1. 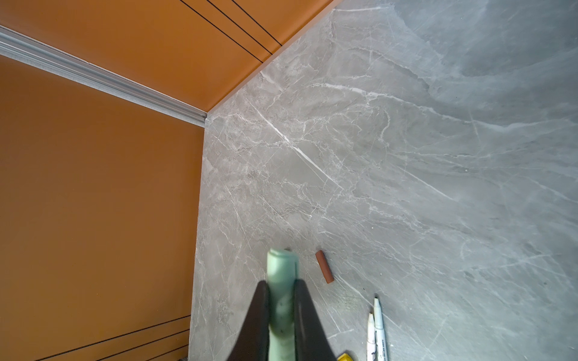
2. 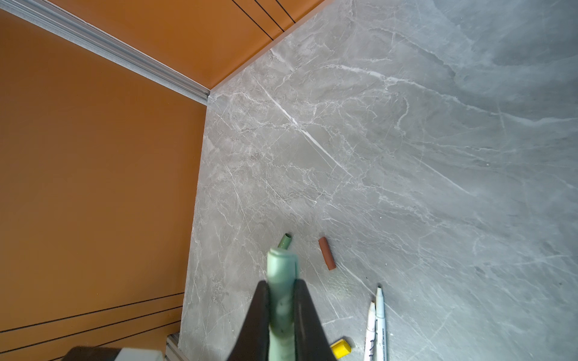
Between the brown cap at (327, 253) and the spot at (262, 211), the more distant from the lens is the spot at (262, 211).
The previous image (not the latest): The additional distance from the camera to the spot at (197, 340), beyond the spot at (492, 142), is 31 cm.
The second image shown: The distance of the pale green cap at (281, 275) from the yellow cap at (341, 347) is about 25 cm.
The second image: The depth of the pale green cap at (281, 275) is 8 cm.
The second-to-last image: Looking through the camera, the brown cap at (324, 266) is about 29 cm away.
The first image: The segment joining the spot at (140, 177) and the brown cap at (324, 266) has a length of 58 cm.
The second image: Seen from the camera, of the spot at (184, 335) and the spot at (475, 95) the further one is the spot at (184, 335).
